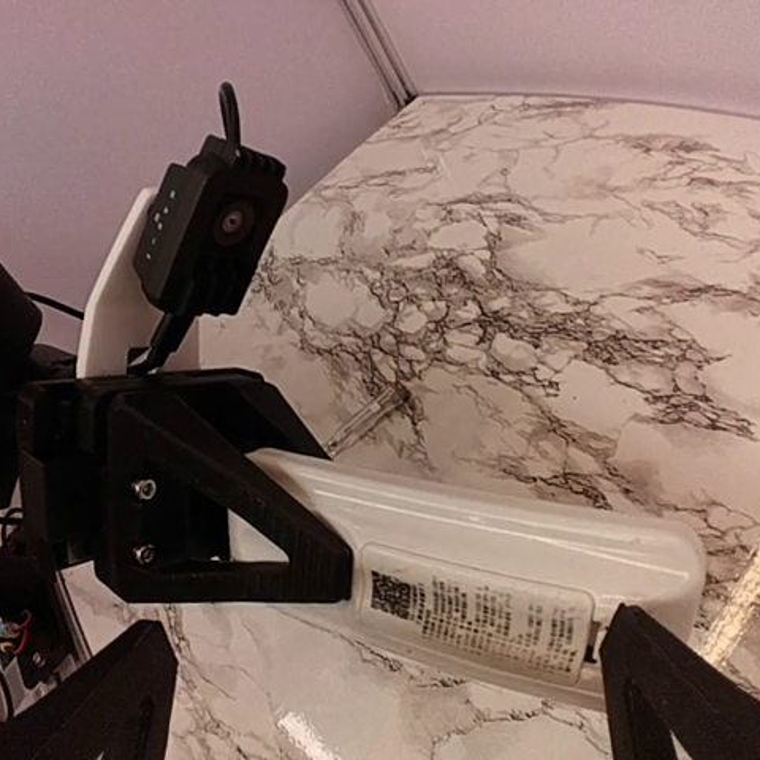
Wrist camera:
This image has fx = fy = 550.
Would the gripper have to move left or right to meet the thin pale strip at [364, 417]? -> left
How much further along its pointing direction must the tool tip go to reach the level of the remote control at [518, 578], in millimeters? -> about 15 mm
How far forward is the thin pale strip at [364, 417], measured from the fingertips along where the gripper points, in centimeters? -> about 26.3 cm
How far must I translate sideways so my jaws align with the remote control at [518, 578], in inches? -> 1.1 in to the right
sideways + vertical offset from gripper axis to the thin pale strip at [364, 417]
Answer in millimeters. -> 11 mm to the left and 105 mm down
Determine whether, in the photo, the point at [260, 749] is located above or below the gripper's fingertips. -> below
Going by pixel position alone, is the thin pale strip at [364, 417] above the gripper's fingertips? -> yes
